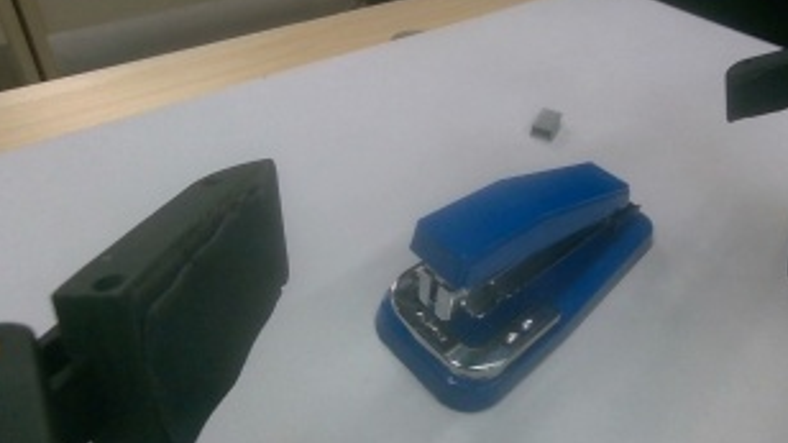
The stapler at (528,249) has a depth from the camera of 7.6 in.
